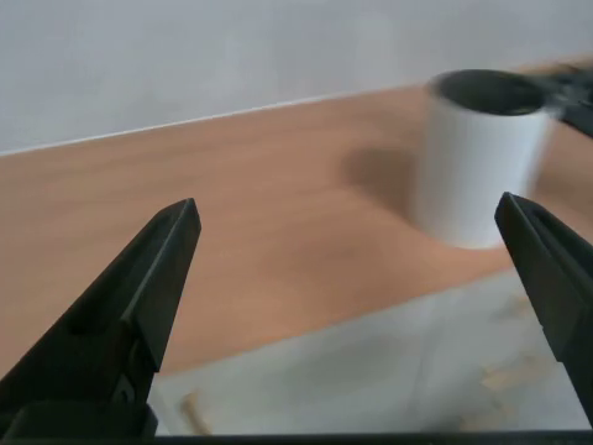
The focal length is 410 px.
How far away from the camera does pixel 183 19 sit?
0.730m

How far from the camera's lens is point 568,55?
1.059 meters

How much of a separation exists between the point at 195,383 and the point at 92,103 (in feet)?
1.957

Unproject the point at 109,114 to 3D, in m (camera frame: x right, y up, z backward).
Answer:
(-0.366, 0.212, -0.798)

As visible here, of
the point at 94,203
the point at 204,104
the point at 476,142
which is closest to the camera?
the point at 476,142

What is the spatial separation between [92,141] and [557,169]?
2.820 ft

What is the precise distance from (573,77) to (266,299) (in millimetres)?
970

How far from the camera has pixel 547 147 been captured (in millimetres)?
684

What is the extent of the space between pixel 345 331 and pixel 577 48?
1.121 meters

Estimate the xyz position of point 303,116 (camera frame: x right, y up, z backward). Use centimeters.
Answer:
(1.5, 22.2, -84.1)

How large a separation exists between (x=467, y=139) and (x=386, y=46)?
0.555 meters

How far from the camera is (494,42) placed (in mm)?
959

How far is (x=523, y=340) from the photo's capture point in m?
0.646

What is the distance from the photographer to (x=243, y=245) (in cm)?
53.7

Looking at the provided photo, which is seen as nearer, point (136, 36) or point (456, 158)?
point (456, 158)

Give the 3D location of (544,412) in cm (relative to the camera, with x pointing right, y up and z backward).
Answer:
(47.3, -36.3, -72.0)

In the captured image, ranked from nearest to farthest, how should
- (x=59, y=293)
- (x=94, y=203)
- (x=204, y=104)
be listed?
(x=59, y=293) < (x=94, y=203) < (x=204, y=104)

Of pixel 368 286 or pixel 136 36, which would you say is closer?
pixel 368 286

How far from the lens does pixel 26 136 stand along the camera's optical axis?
2.558ft

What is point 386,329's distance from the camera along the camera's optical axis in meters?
0.495

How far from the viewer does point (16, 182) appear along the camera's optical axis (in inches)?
27.72

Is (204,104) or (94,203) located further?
(204,104)

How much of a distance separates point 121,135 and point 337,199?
0.488 metres
